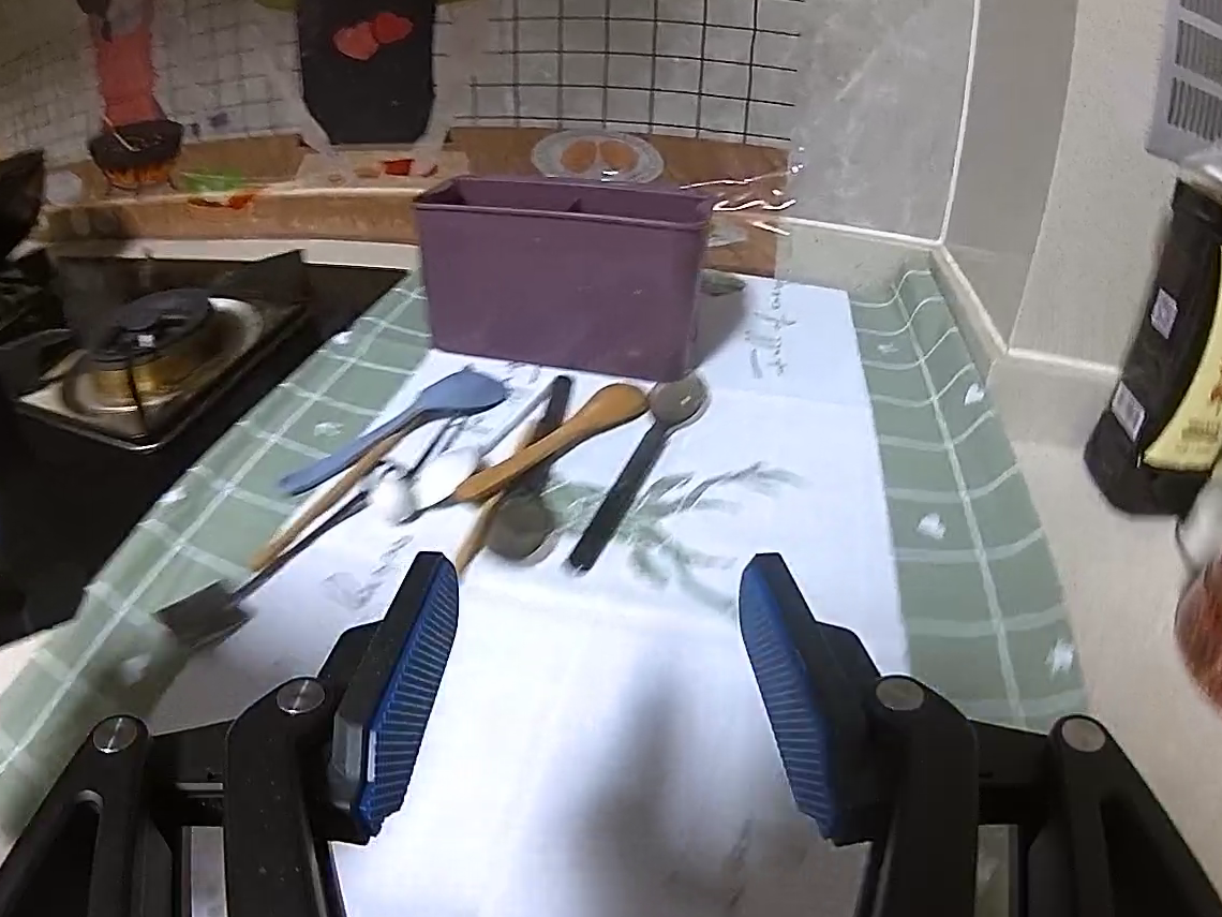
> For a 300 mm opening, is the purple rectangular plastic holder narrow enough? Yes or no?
Yes
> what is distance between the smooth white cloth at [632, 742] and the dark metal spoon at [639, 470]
Straight line: 160 mm.
